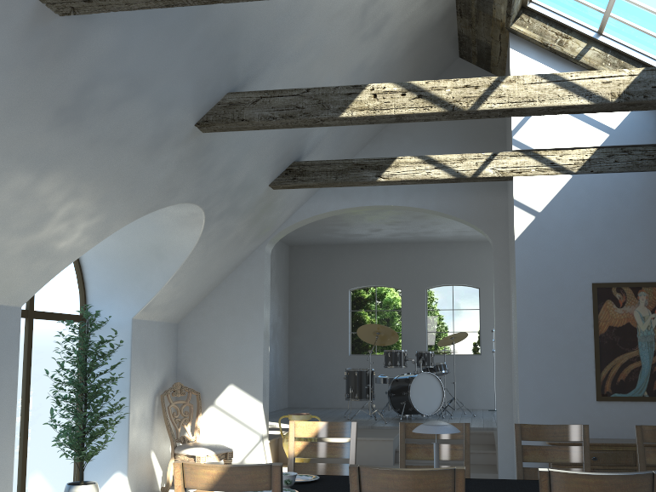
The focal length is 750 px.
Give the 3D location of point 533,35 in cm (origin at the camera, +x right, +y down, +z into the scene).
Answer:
(191, -196, 702)

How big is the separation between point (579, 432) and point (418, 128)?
181 inches

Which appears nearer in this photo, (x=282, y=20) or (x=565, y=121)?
(x=282, y=20)

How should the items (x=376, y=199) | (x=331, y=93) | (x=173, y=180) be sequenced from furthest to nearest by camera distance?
1. (x=376, y=199)
2. (x=173, y=180)
3. (x=331, y=93)

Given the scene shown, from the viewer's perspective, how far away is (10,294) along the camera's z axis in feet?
18.2

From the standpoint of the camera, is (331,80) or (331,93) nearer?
(331,93)

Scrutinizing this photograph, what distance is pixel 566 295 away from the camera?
265 inches

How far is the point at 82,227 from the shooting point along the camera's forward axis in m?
5.52

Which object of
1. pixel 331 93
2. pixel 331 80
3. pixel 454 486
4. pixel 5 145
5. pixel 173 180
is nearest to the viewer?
pixel 454 486

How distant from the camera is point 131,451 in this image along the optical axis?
7485 mm

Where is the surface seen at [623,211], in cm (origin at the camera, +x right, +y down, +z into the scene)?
(267, -31, 673)

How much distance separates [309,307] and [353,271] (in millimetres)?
1049

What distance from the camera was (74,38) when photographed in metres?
3.98

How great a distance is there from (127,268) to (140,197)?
1956 millimetres

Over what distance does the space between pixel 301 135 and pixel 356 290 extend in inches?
274

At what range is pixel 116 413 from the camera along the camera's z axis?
6.94 metres

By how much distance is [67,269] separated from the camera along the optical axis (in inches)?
293

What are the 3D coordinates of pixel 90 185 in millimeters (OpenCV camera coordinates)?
(-1597, -408, 5161)

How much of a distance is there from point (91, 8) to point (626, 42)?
4.94 meters

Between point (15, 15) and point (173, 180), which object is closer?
point (15, 15)

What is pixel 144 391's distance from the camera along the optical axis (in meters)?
7.82

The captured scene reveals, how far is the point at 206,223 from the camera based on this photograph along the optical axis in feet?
23.2

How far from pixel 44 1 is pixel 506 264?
18.7 feet
